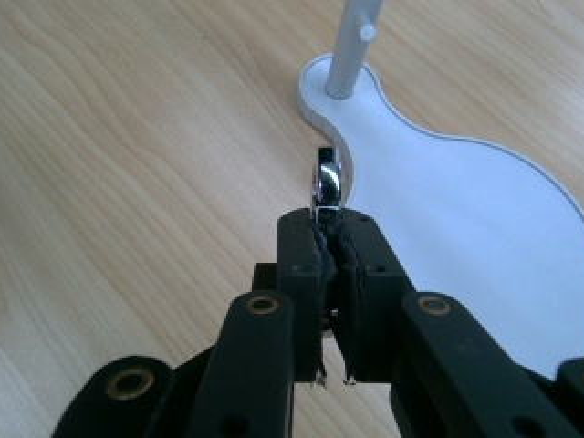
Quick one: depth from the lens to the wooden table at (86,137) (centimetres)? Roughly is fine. 27 centimetres, roughly.
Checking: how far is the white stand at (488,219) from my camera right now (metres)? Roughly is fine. 0.25 metres.
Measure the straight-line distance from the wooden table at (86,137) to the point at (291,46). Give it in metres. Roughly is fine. Straight line: 0.17 metres.
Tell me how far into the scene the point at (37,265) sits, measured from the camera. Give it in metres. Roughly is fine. It's roughly 0.24 metres from the lens.
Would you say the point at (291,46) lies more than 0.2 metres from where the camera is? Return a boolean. True
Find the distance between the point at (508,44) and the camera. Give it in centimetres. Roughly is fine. Looks like 32 centimetres.
